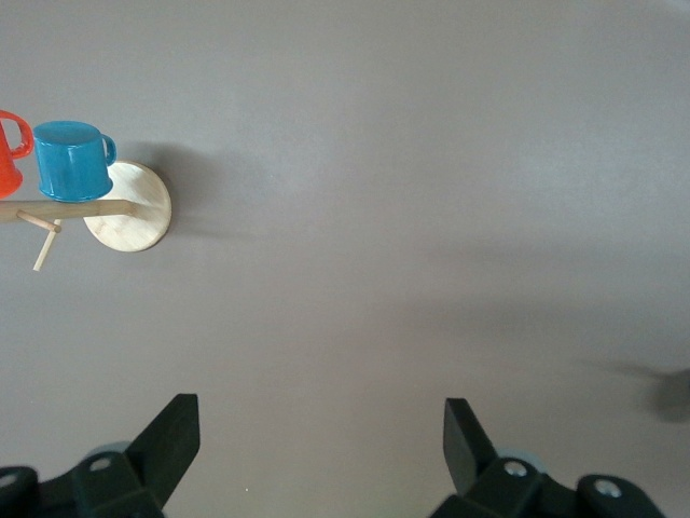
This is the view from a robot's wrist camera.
How far into the scene is the point at <314, 123>, counting from the camera (cm)? Number only.
Answer: 57.6
Based on this photo, what's the distance between the point at <555, 193> and the point at <341, 221> (cm)? Number only.
Answer: 30.1
Give me the depth of the point at <656, 17>. [cm] Number only.
Answer: 54.0
In this image, is the point at <555, 193> over 120 cm away from the camera? True or false?
Answer: false
